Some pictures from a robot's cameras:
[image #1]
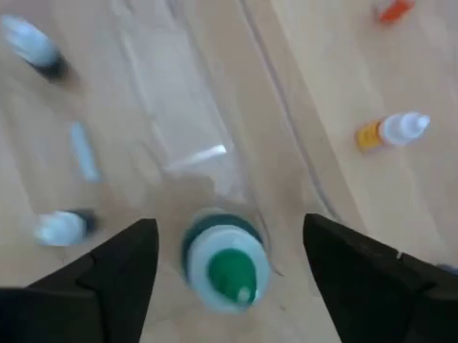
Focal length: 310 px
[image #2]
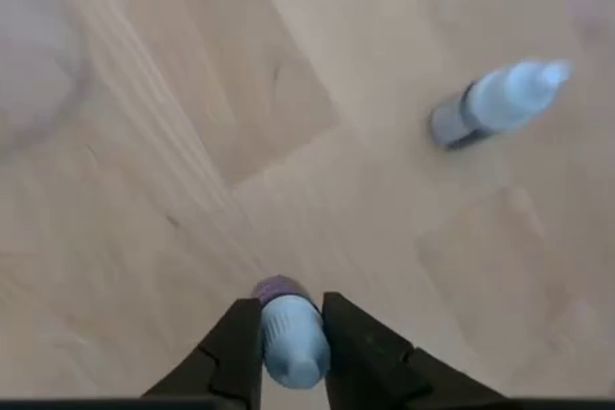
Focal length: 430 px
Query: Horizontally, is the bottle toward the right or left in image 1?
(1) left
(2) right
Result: (2) right
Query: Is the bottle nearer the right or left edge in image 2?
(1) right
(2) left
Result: (1) right
